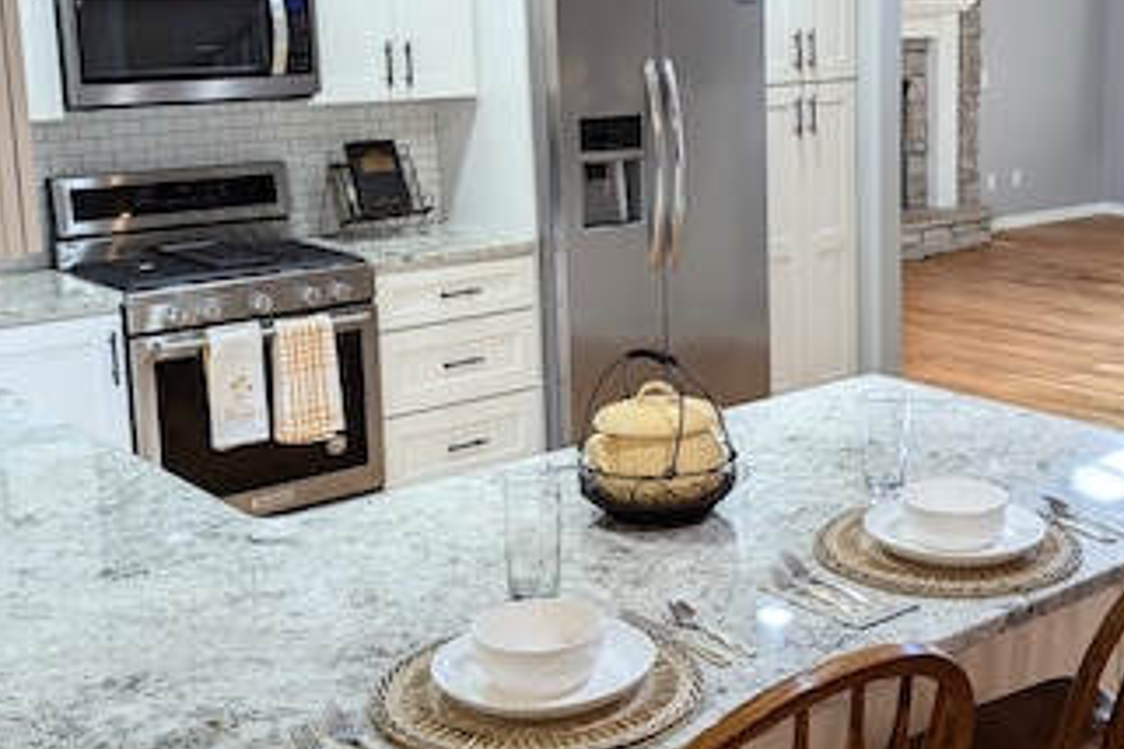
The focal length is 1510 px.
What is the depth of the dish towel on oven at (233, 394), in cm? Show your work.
Endpoints: (231, 324), (241, 447)
Physical span ≈ 33.5 cm
Span in the image = √((241 - 231)² + (447 - 324)²) = 123 px
Distance = focal length · physical span / span in the image = 1510 · 33.5 / 123 = 411.3 cm
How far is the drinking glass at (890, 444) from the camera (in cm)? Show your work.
Endpoints: (888, 389), (883, 496)
Physical span ≈ 17.2 cm
Span in the image = √((888 - 883)² + (496 - 389)²) = 107 px
Distance = focal length · physical span / span in the image = 1510 · 17.2 / 107 = 242.7 cm
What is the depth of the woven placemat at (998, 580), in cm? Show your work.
Endpoints: (813, 547), (1078, 569)
Physical span ≈ 35.1 cm
Span in the image = √((1078 - 813)² + (569 - 547)²) = 266 px
Distance = focal length · physical span / span in the image = 1510 · 35.1 / 266 = 199.3 cm
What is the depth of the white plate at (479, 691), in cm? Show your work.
Endpoints: (431, 681), (657, 656)
Physical span ≈ 24.8 cm
Span in the image = √((657 - 431)² + (681 - 656)²) = 227 px
Distance = focal length · physical span / span in the image = 1510 · 24.8 / 227 = 165.0 cm
